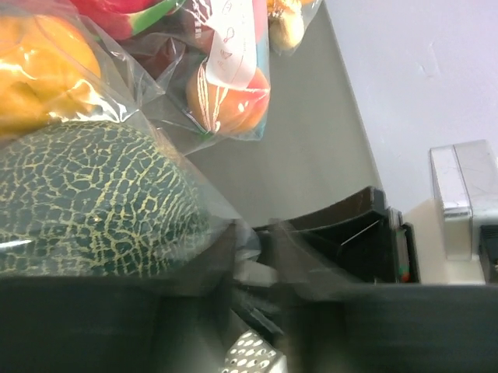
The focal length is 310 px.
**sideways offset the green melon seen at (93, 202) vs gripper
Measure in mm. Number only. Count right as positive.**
-63

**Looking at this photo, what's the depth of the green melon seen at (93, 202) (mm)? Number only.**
118

